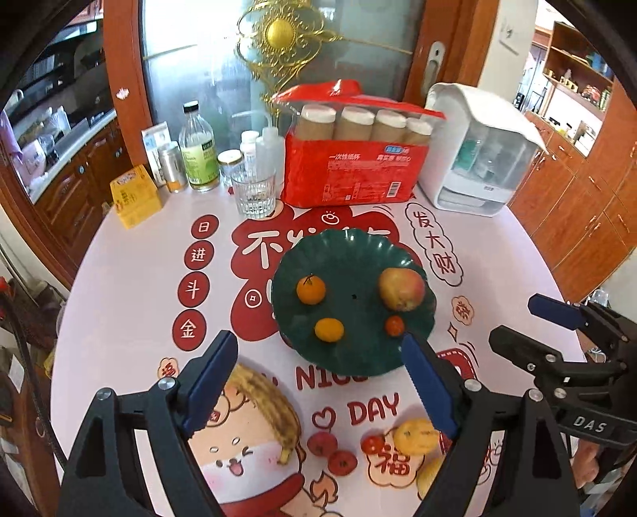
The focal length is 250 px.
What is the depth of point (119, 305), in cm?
31.0
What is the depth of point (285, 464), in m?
0.221
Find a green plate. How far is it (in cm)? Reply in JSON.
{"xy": [350, 259], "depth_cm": 39.4}
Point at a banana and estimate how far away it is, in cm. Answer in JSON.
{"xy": [273, 404], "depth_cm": 23.8}
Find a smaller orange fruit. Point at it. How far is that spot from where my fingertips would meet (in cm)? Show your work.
Where the fingertips would meet: at (316, 333), depth ≈ 13.1 cm
Smaller orange fruit: at (310, 288), depth ≈ 32.8 cm
Ahead = object depth - fingertip depth = 32.8 - 13.1 = 19.7 cm
Right of the fingertips ≈ -0.8 cm
Down from the fingertips ≈ -1.0 cm
Straight-line distance = sqrt(ahead^2 + right^2 + down^2) = sqrt(19.7^2 + (-0.8)^2 + (-1.0)^2) = 19.7 cm
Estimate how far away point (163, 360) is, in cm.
27.6
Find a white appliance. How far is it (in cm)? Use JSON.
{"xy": [481, 155], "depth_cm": 39.7}
